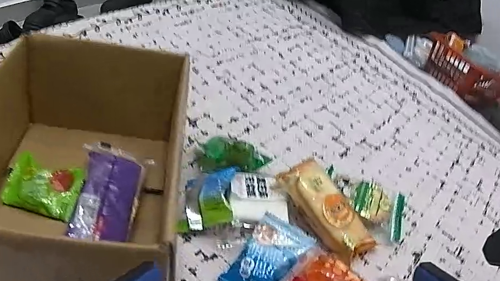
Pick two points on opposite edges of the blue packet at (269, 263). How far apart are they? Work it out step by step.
Physical span ~ 3.6 cm
Endpoints: (244, 246), (285, 274)
Span in pixels = sqrt((285 - 244)**2 + (274 - 246)**2) = 50 px
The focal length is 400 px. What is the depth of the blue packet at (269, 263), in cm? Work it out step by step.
Depth = focal length * physical span / span in pixels = 400 * 3.6 / 50 = 28.8 cm
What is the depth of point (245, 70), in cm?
48.9
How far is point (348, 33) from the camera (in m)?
0.656
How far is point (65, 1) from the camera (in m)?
1.174
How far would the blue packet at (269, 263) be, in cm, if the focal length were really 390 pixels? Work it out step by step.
Depth = focal length * physical span / span in pixels = 390 * 3.6 / 50 = 28.1 cm
